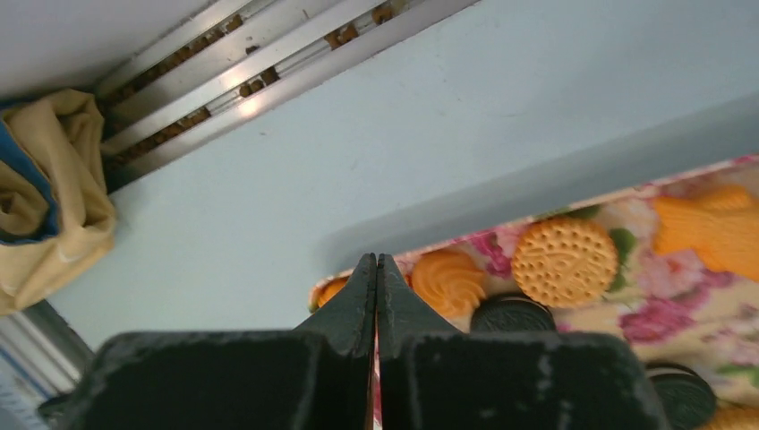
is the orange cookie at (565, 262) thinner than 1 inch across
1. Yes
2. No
2
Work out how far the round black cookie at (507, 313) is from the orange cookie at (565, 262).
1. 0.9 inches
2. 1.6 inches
2
